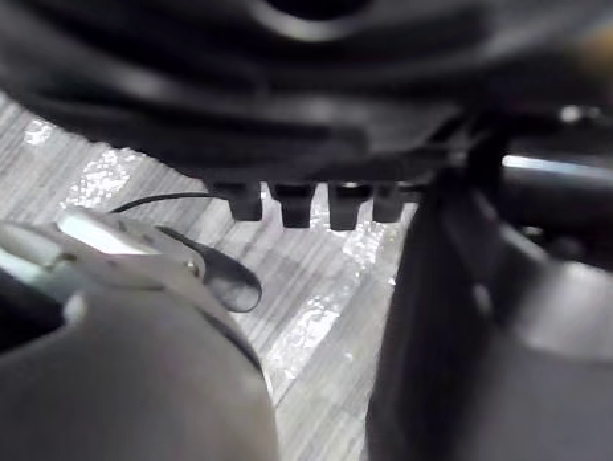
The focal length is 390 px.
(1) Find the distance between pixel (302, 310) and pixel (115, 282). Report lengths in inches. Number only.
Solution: 21.1
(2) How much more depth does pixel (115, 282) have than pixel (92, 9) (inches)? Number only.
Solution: 1.4
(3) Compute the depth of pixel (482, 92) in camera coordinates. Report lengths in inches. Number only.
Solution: 1.8
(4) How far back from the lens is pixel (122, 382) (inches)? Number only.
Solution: 2.3
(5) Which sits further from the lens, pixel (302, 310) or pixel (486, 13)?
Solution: pixel (302, 310)
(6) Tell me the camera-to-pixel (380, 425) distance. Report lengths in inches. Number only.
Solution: 2.4
